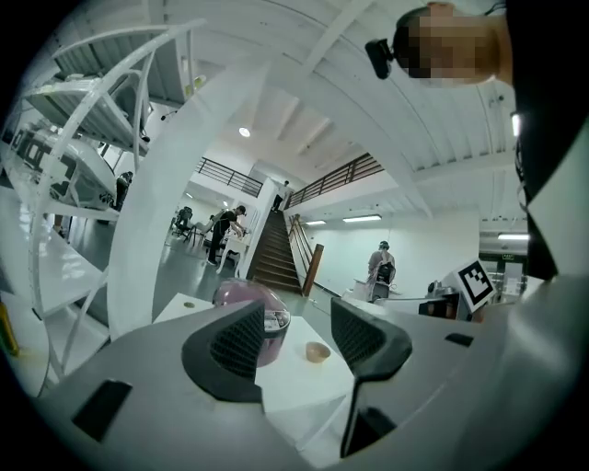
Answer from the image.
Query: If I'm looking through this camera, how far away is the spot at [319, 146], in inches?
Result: 245 inches
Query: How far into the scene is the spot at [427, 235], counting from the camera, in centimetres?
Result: 225 centimetres
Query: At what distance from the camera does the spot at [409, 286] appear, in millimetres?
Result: 2242 millimetres
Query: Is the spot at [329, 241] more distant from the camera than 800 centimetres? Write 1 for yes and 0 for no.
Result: 0
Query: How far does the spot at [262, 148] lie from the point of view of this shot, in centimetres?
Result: 660 centimetres
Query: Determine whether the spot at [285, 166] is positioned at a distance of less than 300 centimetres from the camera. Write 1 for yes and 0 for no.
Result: 0
